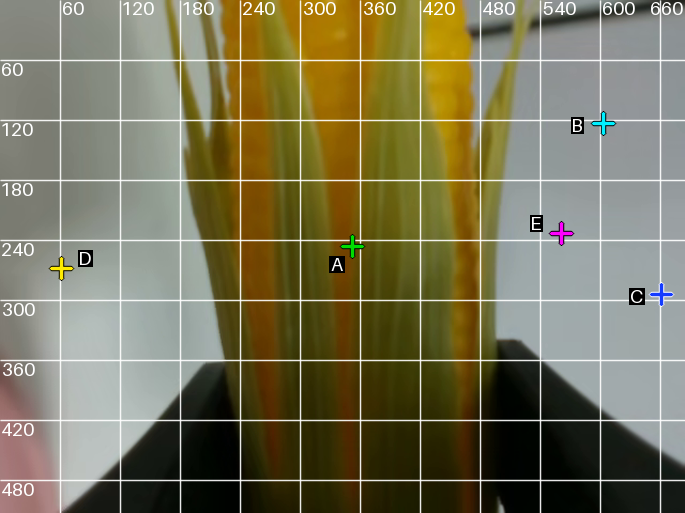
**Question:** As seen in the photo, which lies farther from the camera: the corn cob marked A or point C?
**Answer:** point C

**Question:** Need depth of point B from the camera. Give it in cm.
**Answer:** 32.8

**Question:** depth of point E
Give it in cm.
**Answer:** 35.9

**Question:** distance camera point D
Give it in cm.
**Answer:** 17.2

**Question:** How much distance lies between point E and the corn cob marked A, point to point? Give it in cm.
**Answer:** 31.8

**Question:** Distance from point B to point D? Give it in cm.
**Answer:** 30.3

